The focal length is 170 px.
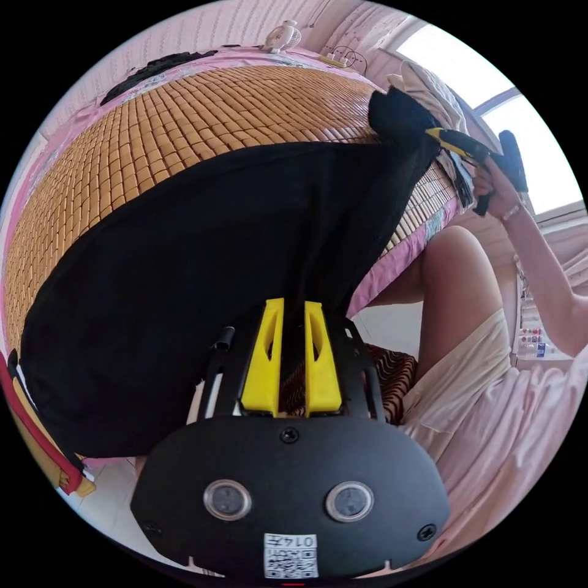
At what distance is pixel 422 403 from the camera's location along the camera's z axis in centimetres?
25.8

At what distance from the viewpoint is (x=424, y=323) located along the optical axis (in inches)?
14.97

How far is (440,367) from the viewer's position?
0.863 feet

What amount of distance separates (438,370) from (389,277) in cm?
23.1

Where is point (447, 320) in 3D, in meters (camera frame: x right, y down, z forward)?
(0.341, 0.046, 0.300)

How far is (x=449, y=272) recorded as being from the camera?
1.077ft

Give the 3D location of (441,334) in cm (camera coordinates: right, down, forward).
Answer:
(32.7, 7.6, 30.2)

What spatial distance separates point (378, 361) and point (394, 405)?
14.0 cm

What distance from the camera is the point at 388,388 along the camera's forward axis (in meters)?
0.345

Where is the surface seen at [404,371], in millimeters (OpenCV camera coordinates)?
(258, 170, 345)

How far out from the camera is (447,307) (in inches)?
12.23

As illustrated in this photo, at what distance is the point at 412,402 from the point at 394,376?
0.259 ft

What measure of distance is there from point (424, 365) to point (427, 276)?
25.2 centimetres

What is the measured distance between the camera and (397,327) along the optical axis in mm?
1157

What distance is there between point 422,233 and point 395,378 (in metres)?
0.393

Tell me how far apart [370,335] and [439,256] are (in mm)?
791

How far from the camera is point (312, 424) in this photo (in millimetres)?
49

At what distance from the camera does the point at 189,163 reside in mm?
219
